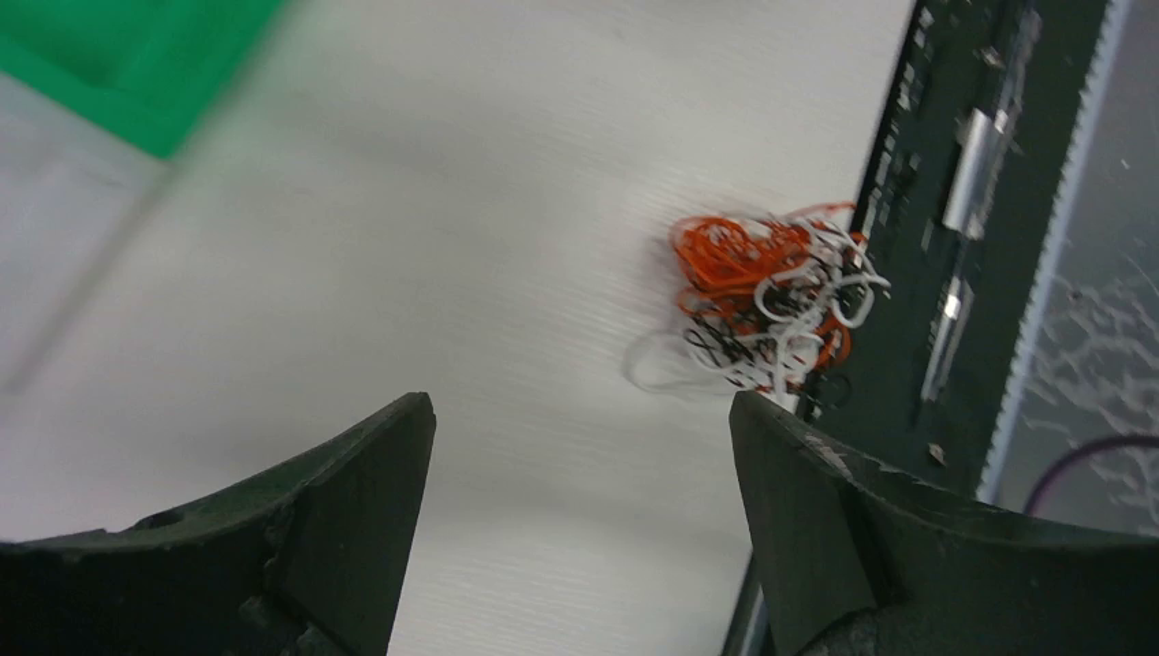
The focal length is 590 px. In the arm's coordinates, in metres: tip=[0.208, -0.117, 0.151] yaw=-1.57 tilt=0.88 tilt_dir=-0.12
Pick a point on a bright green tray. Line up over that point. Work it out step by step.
Bright green tray: pixel (151, 71)
Spot straight below the gripper: (542, 364)
Offset right in the image: about -0.149 m
Offset up in the image: about 0.115 m
Image right, in the arm's axes = (cos(yaw), sin(yaw)) = (cos(-1.57), sin(-1.57)) = (0.001, -1.000)
Image up, in the arm's axes = (-sin(yaw), cos(yaw)) = (1.000, 0.001)
Move = offset right * image right + offset up * image up = -0.149 * (0.001, -1.000) + 0.115 * (1.000, 0.001) = (0.115, 0.149) m
Target = tip + move = (0.208, -0.117) + (0.115, 0.149) = (0.323, 0.032) m
Distance to move = sqrt(0.115^2 + 0.149^2) = 0.188 m
Lined up before the move (within 0.02 m)? 0.188 >= 0.02, so no
